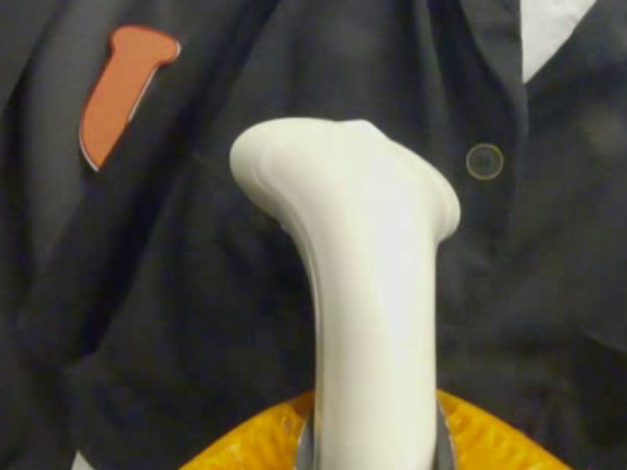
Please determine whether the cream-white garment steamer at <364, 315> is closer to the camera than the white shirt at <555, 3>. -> Yes
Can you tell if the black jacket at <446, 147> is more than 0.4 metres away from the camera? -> No
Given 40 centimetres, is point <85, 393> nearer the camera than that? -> Yes
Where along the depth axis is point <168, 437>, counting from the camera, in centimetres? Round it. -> 25 centimetres
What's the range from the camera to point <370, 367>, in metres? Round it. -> 0.11 metres
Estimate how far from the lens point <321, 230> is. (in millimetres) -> 135 millimetres
